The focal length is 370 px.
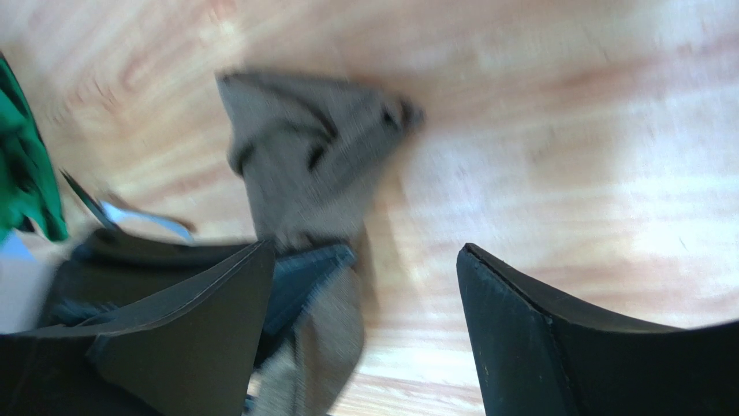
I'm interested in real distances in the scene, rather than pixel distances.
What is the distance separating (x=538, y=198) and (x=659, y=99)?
61 mm

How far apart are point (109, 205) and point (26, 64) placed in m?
0.155

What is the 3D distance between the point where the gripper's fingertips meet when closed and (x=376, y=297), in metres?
0.128

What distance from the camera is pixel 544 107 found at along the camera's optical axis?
0.161 metres

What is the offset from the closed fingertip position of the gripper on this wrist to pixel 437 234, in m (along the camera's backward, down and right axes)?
(-0.068, -0.001, 0.043)

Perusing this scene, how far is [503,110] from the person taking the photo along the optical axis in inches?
6.69

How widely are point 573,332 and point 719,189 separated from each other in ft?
0.433

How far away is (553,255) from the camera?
7.42 inches

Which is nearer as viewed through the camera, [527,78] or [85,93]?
[527,78]

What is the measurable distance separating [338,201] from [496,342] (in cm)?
11.6

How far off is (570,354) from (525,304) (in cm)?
2.0

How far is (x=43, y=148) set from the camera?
1.407ft

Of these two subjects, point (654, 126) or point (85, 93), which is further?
point (85, 93)

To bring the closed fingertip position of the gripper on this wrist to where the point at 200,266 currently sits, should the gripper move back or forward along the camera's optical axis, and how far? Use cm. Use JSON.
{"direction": "forward", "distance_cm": 2.4}

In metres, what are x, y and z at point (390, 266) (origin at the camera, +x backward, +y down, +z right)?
(-0.247, 0.040, 0.017)

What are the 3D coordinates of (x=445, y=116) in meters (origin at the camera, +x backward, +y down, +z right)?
(-0.184, -0.045, 0.040)

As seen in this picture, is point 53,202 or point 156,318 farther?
point 53,202

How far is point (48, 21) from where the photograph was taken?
315 mm

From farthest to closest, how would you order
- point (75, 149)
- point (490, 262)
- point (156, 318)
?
1. point (75, 149)
2. point (490, 262)
3. point (156, 318)

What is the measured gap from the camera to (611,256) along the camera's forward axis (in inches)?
6.89

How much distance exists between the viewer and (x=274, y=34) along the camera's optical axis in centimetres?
21.1

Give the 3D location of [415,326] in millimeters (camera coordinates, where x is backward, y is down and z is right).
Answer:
(-261, 84, 36)

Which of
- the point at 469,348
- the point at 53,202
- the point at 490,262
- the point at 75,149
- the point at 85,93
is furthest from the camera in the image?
the point at 53,202

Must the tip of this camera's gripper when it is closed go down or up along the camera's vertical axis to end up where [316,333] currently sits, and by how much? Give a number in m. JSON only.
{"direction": "down", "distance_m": 0.059}

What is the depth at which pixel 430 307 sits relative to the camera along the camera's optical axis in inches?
9.66

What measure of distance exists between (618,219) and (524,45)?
88 millimetres

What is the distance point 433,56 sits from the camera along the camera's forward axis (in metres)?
0.174
